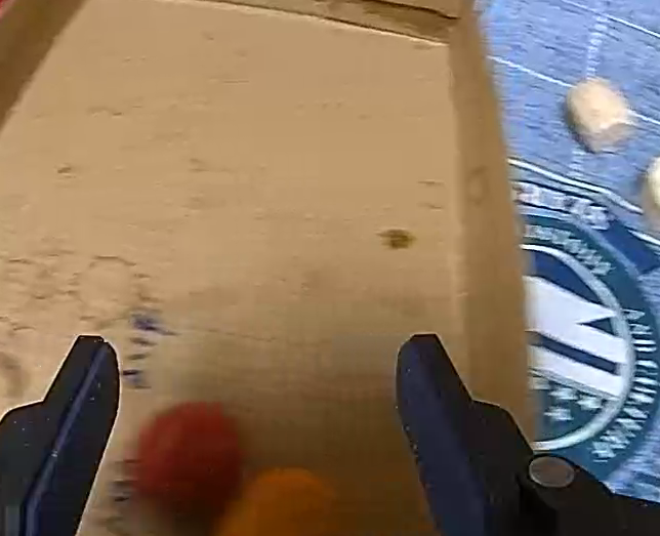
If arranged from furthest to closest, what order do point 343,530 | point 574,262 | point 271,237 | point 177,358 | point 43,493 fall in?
point 574,262
point 271,237
point 177,358
point 343,530
point 43,493

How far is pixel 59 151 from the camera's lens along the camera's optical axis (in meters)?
0.231

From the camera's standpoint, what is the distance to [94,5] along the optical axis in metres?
0.289

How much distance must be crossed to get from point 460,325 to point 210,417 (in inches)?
3.79

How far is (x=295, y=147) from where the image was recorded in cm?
25.0

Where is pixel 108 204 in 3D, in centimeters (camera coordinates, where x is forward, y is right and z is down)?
(21.9, -8.1, -2.2)

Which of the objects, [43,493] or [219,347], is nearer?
[43,493]

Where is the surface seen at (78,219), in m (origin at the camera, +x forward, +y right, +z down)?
(0.213, -0.090, -0.016)

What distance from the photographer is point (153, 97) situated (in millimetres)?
255

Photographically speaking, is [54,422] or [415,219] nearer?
[54,422]

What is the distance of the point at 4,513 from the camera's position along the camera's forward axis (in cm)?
6.8

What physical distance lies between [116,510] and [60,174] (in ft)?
0.426

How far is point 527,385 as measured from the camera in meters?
0.168

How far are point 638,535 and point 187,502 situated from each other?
11.0 centimetres

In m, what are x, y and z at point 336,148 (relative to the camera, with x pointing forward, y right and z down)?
(0.253, 0.003, -0.048)

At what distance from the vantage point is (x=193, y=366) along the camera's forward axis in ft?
0.624

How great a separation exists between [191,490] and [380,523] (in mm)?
58

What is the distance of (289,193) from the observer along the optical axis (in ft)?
0.775

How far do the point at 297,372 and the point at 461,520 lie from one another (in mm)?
116

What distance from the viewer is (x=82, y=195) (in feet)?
0.723

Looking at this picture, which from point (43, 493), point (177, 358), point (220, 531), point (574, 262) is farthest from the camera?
point (574, 262)

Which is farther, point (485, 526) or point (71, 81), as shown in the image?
point (71, 81)
